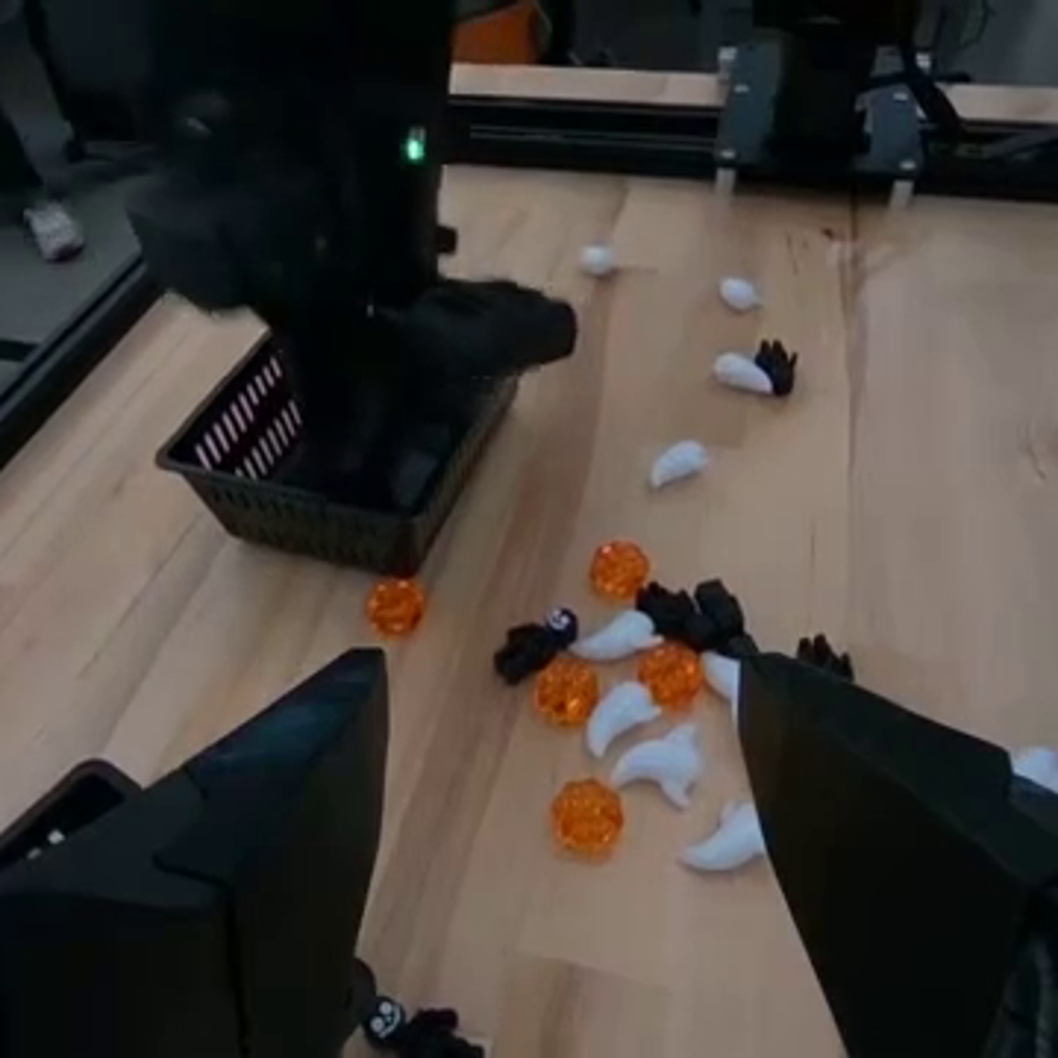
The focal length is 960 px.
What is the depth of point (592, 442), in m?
0.448
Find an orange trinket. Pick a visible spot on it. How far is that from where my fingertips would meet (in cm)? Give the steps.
Where the fingertips would meet: at (589, 705), depth ≈ 11.0 cm
Orange trinket: at (589, 809), depth ≈ 30.9 cm
Forward = object depth - fingertip depth = 30.9 - 11.0 = 19.9 cm
Right of the fingertips ≈ 1.9 cm
Down from the fingertips ≈ 6.9 cm
Total distance = √(forward² + right² + down²) = √(19.9² + 1.9² + 6.9²) = 21.1 cm
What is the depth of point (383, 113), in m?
0.301
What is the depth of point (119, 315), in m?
0.534
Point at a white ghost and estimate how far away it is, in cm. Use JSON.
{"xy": [665, 759], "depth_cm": 31.9}
